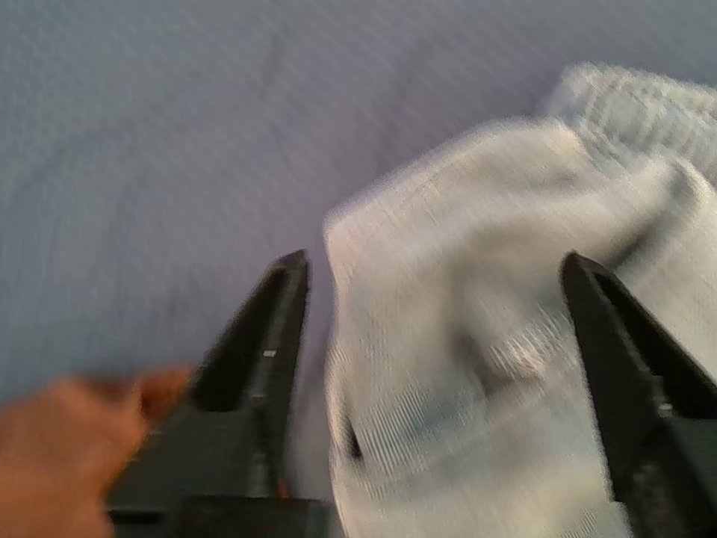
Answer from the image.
[request] What's the distance to the spot at pixel (54, 405) from the camera position?
A) 17.0 cm
B) 45.2 cm
C) 27.7 cm
D) 73.7 cm
[reply] A) 17.0 cm
[request] Kindly provide the distance between the spot at pixel (693, 498) and the spot at pixel (70, 398).
A) 17.9 cm
B) 10.6 cm
C) 6.3 cm
[reply] A) 17.9 cm
[request] What's the camera depth reading for the spot at pixel (671, 467)?
A) 6.2 cm
B) 3.6 cm
[reply] A) 6.2 cm
[request] hey which is further back, the spot at pixel (693, 498) or the spot at pixel (70, 398)
A) the spot at pixel (70, 398)
B) the spot at pixel (693, 498)
[reply] A) the spot at pixel (70, 398)
[request] depth check: the spot at pixel (303, 431) beyond the spot at pixel (598, 88)?
A) Yes
B) No
[reply] A) Yes
[request] What's the length of the vector from the spot at pixel (54, 405) to the spot at pixel (671, 467)?
A) 9.5 cm
B) 4.9 cm
C) 18.3 cm
[reply] C) 18.3 cm
[request] Please tell me the depth of the spot at pixel (697, 503) as seen from the camera.
A) 5.6 cm
B) 9.4 cm
[reply] A) 5.6 cm
[request] How far is the spot at pixel (598, 88) away from the spot at pixel (303, 431)?
A) 1.8 cm
B) 7.2 cm
C) 3.6 cm
D) 14.5 cm
[reply] D) 14.5 cm
